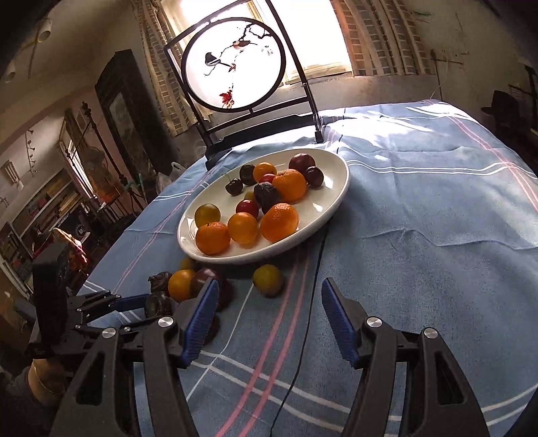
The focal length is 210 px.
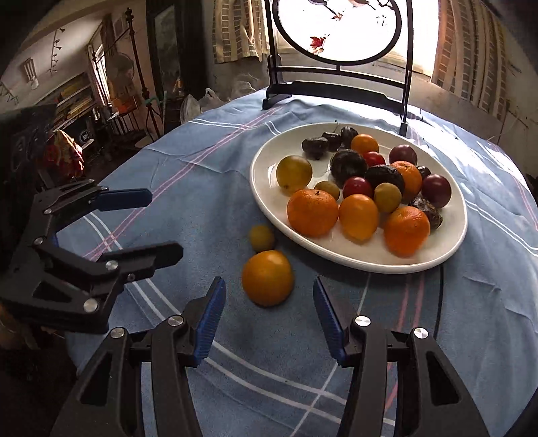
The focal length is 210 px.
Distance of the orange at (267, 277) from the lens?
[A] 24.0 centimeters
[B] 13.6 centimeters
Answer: [B] 13.6 centimeters
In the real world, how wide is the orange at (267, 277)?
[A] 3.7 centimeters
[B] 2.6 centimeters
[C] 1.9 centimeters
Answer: [A] 3.7 centimeters
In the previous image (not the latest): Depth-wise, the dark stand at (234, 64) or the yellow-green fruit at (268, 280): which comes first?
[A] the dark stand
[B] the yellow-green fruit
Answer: [B] the yellow-green fruit
